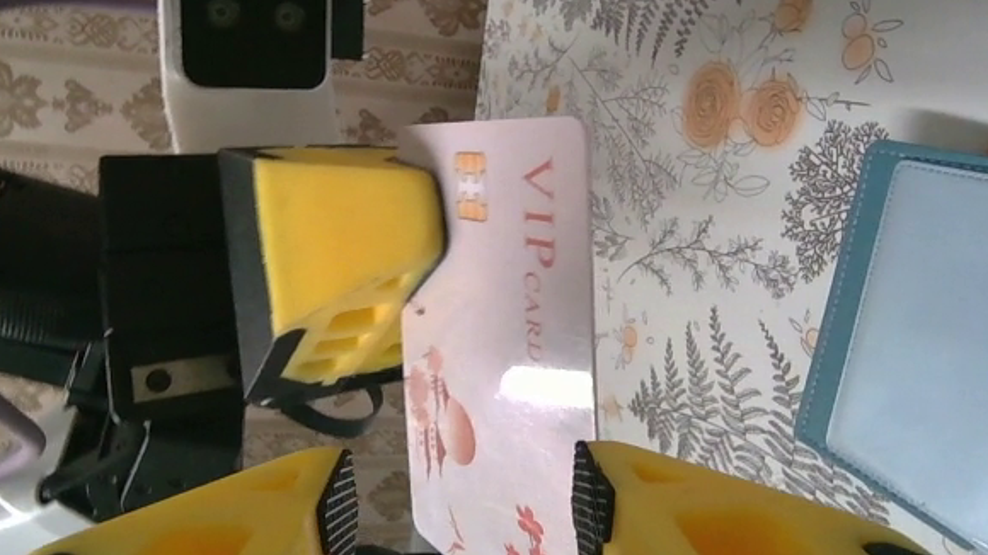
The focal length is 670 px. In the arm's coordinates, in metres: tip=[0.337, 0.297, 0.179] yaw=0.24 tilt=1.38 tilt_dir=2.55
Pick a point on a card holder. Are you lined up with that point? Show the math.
Card holder: pixel (900, 395)
Where the gripper would land if lowered straight down: right of the picture
Error right in the picture ≈ -0.060 m
Error up in the picture ≈ 0.019 m
Picture right, in the arm's axes = (cos(yaw), sin(yaw)) = (cos(0.24), sin(0.24)) = (0.971, 0.238)
Picture up, in the arm's axes = (-sin(yaw), cos(yaw)) = (-0.238, 0.971)
Move = error right × picture right + error up × picture up = -0.060 × (0.971, 0.238) + 0.019 × (-0.238, 0.971) = (-0.063, 0.004) m
Target = tip + move = (0.337, 0.297) + (-0.063, 0.004) = (0.274, 0.301) m
Distance to move = √((-0.063)² + 0.004²) = 0.063 m
Lined up (within 0.02 m)? 0.063 ≥ 0.02, so no
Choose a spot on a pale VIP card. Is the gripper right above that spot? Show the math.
Pale VIP card: pixel (498, 365)
Where the gripper would land if lowered straight down: right of the picture
Error right in the picture ≈ -0.010 m
Error up in the picture ≈ 0.017 m
Picture right, in the arm's axes = (cos(yaw), sin(yaw)) = (cos(0.24), sin(0.24)) = (0.971, 0.238)
Picture up, in the arm's axes = (-sin(yaw), cos(yaw)) = (-0.238, 0.971)
Move = error right × picture right + error up × picture up = -0.010 × (0.971, 0.238) + 0.017 × (-0.238, 0.971) = (-0.014, 0.014) m
Target = tip + move = (0.337, 0.297) + (-0.014, 0.014) = (0.323, 0.311) m
Distance to move = √((-0.014)² + 0.014²) = 0.01980 m
Lined up (within 0.02 m)? 0.01980 < 0.02, so yes
